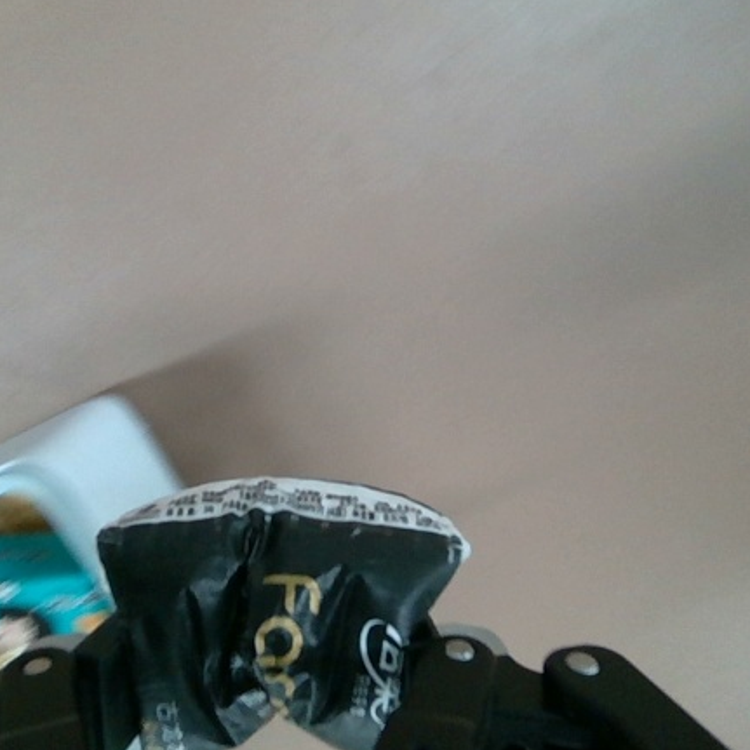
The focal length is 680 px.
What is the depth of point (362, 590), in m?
0.112
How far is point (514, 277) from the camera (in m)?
0.374
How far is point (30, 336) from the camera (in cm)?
38.6
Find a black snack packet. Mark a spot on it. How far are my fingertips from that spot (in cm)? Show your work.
Where the fingertips would meet: pixel (280, 589), depth ≈ 16.4 cm
Black snack packet: pixel (272, 597), depth ≈ 11.1 cm
Forward = object depth − fingertip depth = 11.1 − 16.4 = -5.3 cm
Right of the fingertips ≈ 0.2 cm
Down from the fingertips ≈ -1.8 cm
Distance = √(forward² + right² + down²) = √((-5.3)² + 0.2² + (-1.8)²) = 5.6 cm
